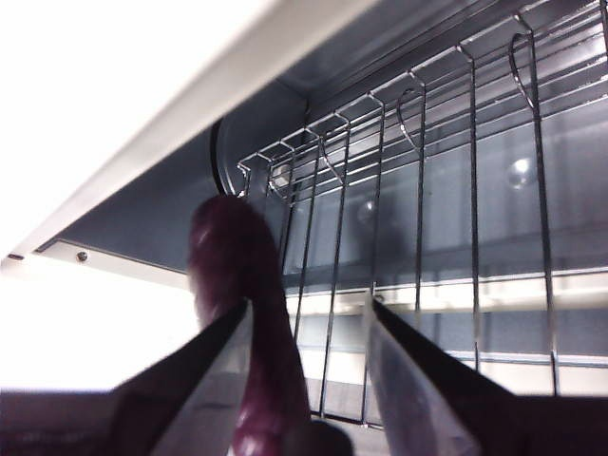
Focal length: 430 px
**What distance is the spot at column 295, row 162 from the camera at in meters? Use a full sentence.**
The spot at column 295, row 162 sits 0.345 m from the camera.

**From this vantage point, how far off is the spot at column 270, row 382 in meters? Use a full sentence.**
The distance between the lens and the spot at column 270, row 382 is 0.118 m.

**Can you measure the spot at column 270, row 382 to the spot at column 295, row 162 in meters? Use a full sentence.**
From the spot at column 270, row 382 to the spot at column 295, row 162 it is 0.246 m.

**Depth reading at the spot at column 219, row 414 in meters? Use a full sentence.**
Relative to the camera, the spot at column 219, row 414 sits at a depth of 0.075 m.

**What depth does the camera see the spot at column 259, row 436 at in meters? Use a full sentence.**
From the lens, the spot at column 259, row 436 is about 0.111 m away.

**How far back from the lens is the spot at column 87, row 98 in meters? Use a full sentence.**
The camera depth at the spot at column 87, row 98 is 0.087 m.

